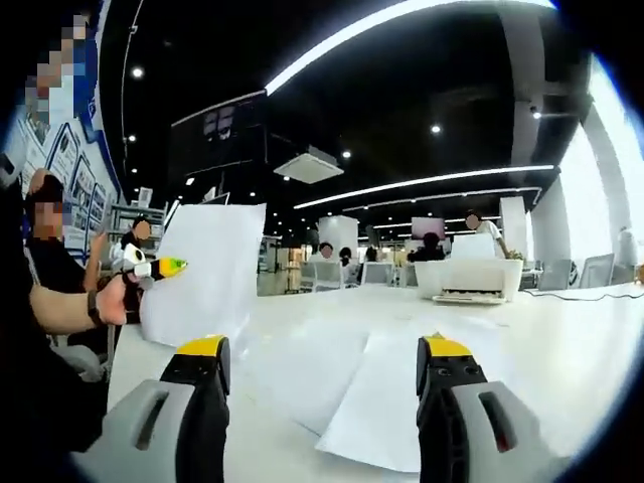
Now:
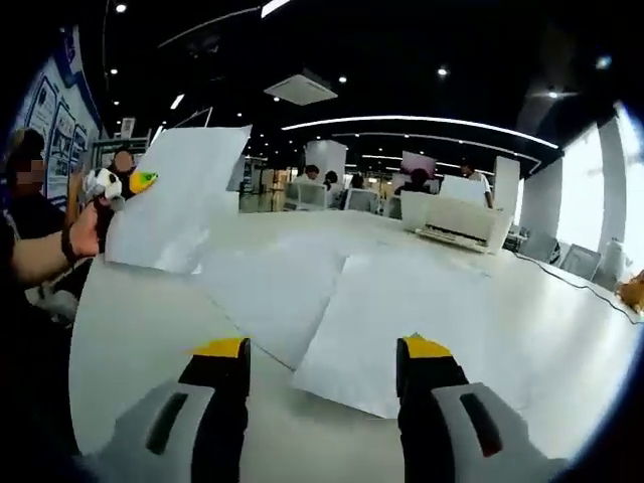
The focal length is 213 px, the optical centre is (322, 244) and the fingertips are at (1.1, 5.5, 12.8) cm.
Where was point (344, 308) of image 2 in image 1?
[368, 383]
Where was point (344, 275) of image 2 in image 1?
[368, 353]
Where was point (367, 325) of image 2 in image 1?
[390, 396]
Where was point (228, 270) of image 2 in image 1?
[261, 354]
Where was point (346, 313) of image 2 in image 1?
[370, 386]
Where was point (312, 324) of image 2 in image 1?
[338, 399]
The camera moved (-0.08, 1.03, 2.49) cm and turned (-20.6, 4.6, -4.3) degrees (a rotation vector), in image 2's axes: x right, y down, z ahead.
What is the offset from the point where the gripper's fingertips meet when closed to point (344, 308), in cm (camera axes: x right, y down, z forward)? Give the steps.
Same point in image 1: (368, 383)
Lens distortion: too large to triangulate
Estimated depth ≈ 20.4 cm
Right of the camera ≈ 2.2 cm
Down from the camera ≈ 6.3 cm
From the fingertips = (right, down, depth) - fingertips = (2.2, 6.3, 20.4) - (1.1, 5.5, 12.8) = (1.1, 0.8, 7.6) cm
Would the fingertips close on that exact spot? no
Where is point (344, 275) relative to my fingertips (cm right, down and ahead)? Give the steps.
Same point in image 1: (368, 353)
Lens distortion: too large to triangulate
Estimated depth ≈ 28.7 cm
Right of the camera = (x - centre x) · depth / focal length = (344 - 322) · 28.7 / 213 = 3.0 cm
Down from the camera = (y - centre y) · depth / focal length = (275 - 244) · 28.7 / 213 = 4.2 cm
From the fingertips = (right, down, depth) - fingertips = (3.0, 4.2, 28.7) - (1.1, 5.5, 12.8) = (1.9, -1.3, 15.9) cm
Would the fingertips close on that exact spot? no
